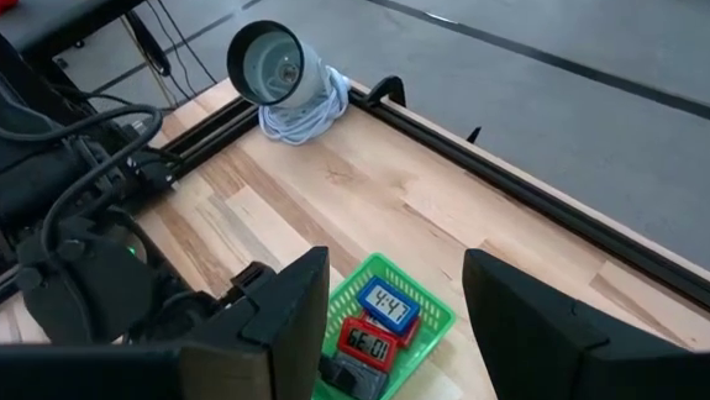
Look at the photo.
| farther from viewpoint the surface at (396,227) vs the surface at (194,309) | the surface at (396,227) |
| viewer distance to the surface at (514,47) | 2.17 metres |
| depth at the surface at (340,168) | 0.61 metres |
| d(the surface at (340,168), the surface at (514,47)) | 1.96 metres |
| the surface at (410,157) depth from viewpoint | 0.60 metres |
